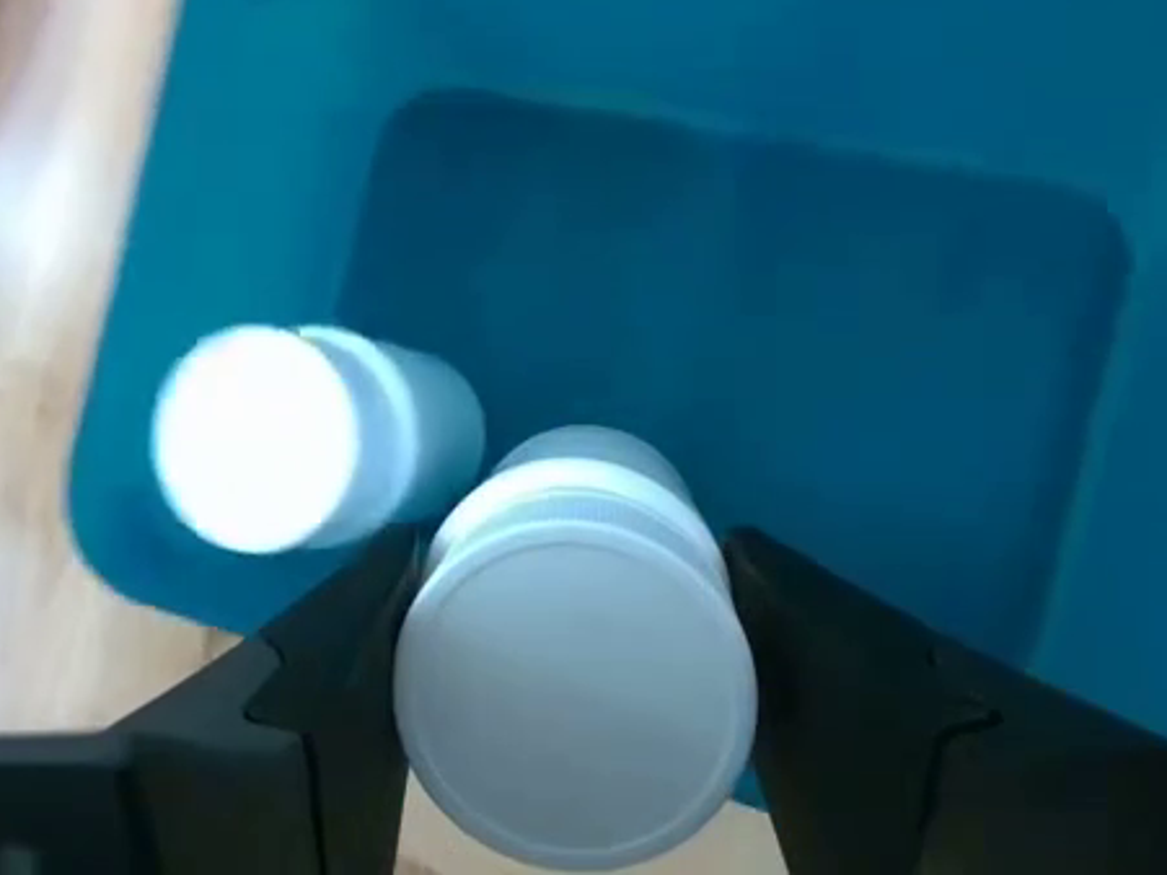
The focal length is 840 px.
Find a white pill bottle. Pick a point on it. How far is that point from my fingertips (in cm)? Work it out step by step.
Where the fingertips would meet: pixel (571, 563), depth ≈ 11.0 cm
White pill bottle: pixel (565, 656), depth ≈ 7.8 cm
Forward = object depth − fingertip depth = 7.8 − 11.0 = -3.2 cm
Right of the fingertips ≈ -0.3 cm
Down from the fingertips ≈ 0.3 cm
Total distance = √(forward² + right² + down²) = √((-3.2)² + (-0.3)² + 0.3²) = 3.2 cm
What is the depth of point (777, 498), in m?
0.177
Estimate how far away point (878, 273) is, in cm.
17.4
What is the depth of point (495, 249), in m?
0.193
